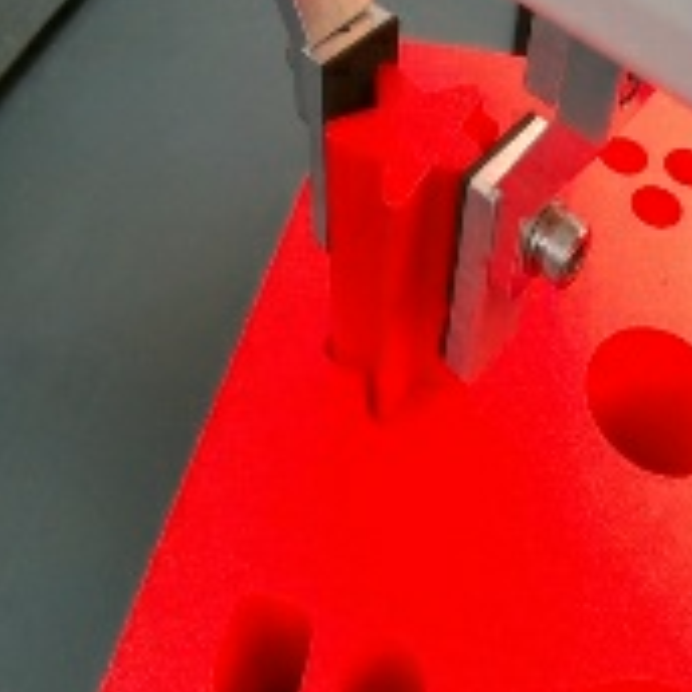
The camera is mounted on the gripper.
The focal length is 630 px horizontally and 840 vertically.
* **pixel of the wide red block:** (311, 529)
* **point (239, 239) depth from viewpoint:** 26.7 cm
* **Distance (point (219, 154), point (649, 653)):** 24.1 cm
